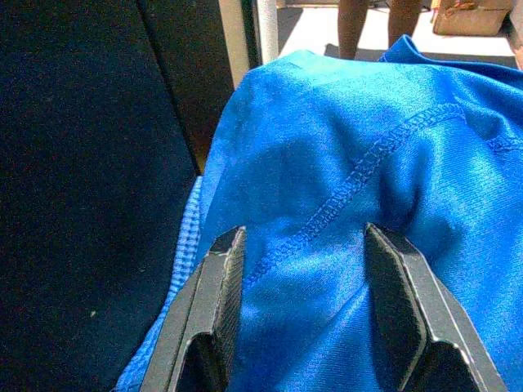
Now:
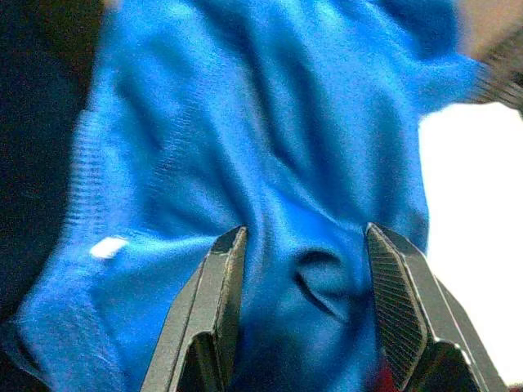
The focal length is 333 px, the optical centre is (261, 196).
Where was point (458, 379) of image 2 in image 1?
on the gripper
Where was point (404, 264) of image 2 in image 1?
on the gripper
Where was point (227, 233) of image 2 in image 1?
on the gripper
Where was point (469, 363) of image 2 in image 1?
on the gripper
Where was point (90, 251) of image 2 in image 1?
hidden
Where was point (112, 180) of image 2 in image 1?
hidden
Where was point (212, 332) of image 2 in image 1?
on the gripper
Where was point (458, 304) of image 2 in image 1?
on the gripper
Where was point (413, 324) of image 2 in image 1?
on the gripper
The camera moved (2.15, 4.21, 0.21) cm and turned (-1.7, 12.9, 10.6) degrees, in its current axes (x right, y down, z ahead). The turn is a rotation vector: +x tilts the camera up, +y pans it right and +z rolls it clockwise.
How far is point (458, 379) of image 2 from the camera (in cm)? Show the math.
In image 1: it moves with the camera, so can't triangulate
Depth ≈ 6.3 cm
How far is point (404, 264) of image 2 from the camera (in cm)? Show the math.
In image 1: it moves with the camera, so can't triangulate
Depth ≈ 8.0 cm
